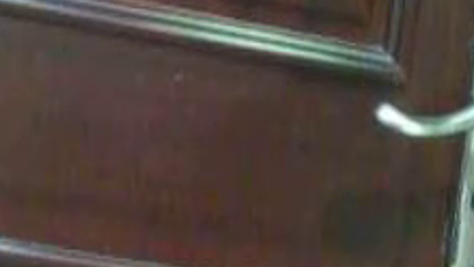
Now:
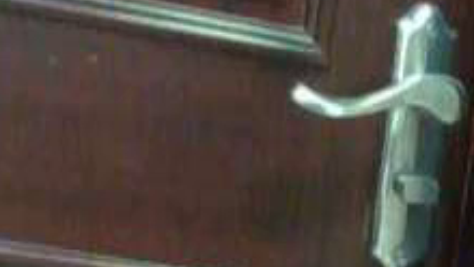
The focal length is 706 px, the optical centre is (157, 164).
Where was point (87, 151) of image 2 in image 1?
[170, 168]
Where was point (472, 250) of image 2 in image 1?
out of view
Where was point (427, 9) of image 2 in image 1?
out of view
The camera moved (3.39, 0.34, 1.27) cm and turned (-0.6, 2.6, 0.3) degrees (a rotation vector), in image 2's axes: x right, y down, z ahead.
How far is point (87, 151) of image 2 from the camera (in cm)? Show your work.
Match in image 1: (170, 168)
Lens distortion: small
With the camera's turn undone = (170, 168) rotated by (0.6, -2.6, -0.3) degrees = (138, 161)
Disparity in x = 138 - 87 = 51 px
Pixels from centre = 138 - 157 = -19 px
Depth = (focal length × move right - pixels from centre × move ahead) / disparity = (706 × 3.39 - (-19) × 1.27) / 51 = (2393.34 - (-24.13)) / 51 = 2417.47 / 51 = 47.4 cm
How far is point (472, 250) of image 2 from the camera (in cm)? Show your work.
Match in image 1: out of view, so can't triangulate
Depth by eye ≈ 47.6 cm
